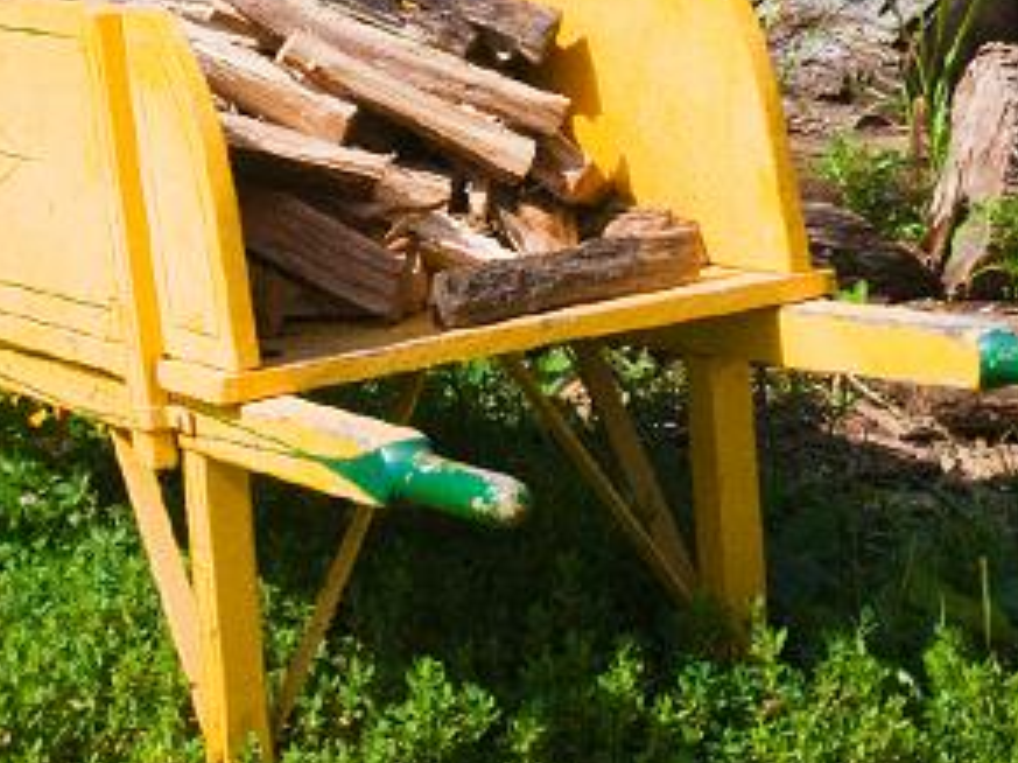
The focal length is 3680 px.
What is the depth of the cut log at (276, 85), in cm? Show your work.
Endpoints: (188, 42), (352, 135)
Actual span ≈ 23.1 cm
Span in the image = √((352 − 188)² + (135 − 42)²) = 189 px
Depth = focal length × actual span / span in the image = 3680 × 23.1 / 189 = 449.8 cm
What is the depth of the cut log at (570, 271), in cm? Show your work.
Endpoints: (428, 299), (704, 242)
Actual span ≈ 32.9 cm
Span in the image = √((704 − 428)² + (299 − 242)²) = 282 px
Depth = focal length × actual span / span in the image = 3680 × 32.9 / 282 = 429.3 cm
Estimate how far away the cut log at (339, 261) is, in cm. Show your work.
Endpoints: (241, 211), (417, 304)
Actual span ≈ 23.6 cm
Span in the image = √((417 − 241)² + (304 − 211)²) = 199 px
Depth = focal length × actual span / span in the image = 3680 × 23.6 / 199 = 436.4 cm
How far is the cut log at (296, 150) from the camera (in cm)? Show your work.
Endpoints: (218, 122), (389, 171)
Actual span ≈ 21.0 cm
Span in the image = √((389 − 218)² + (171 − 122)²) = 178 px
Depth = focal length × actual span / span in the image = 3680 × 21.0 / 178 = 434.2 cm
